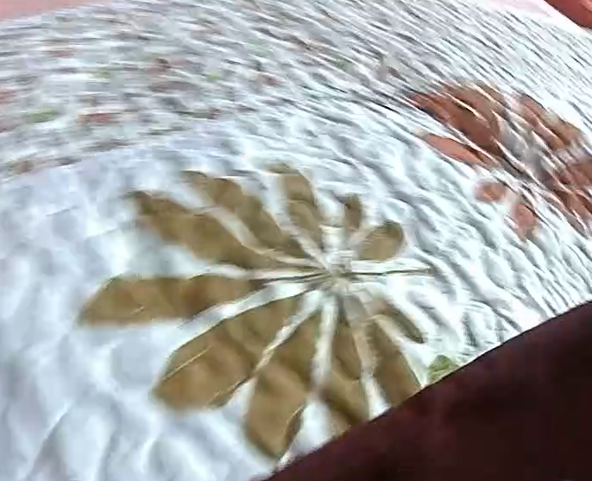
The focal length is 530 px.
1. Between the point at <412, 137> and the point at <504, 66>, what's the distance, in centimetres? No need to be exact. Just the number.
22
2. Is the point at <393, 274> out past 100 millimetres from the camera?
yep
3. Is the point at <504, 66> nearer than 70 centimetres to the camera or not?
yep
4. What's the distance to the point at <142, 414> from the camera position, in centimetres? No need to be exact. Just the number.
17
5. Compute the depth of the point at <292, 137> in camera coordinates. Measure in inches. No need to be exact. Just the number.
11
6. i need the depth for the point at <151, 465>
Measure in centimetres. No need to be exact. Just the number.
16
